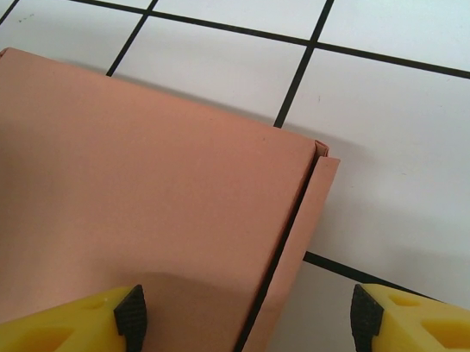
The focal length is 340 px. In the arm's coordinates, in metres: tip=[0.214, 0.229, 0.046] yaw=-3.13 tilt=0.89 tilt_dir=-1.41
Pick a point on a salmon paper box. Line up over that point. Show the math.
Salmon paper box: at (105, 183)
Spot straight below the gripper: (247, 304)
Error right in the image: about -0.048 m
Error up in the image: about 0.040 m
Image right, in the arm's axes = (cos(yaw), sin(yaw)) = (cos(-3.13), sin(-3.13)) = (-1.000, -0.012)
Image up, in the arm's axes = (-sin(yaw), cos(yaw)) = (0.012, -1.000)
Move = error right * image right + error up * image up = -0.048 * (-1.000, -0.012) + 0.040 * (0.012, -1.000) = (0.048, -0.039) m
Target = tip + move = (0.214, 0.229) + (0.048, -0.039) = (0.262, 0.190) m
Length of the move = sqrt(0.048^2 + (-0.039)^2) = 0.062 m
Lined up already (within 0.02 m)? 0.062 >= 0.02, so no
